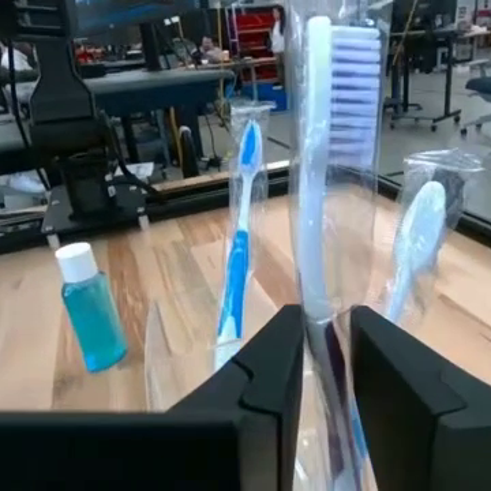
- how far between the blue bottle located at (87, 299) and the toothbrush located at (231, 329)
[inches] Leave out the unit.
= 4.8
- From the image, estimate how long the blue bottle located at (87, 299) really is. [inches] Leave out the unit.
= 3.7
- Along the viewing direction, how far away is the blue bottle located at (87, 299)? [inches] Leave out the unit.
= 11.8
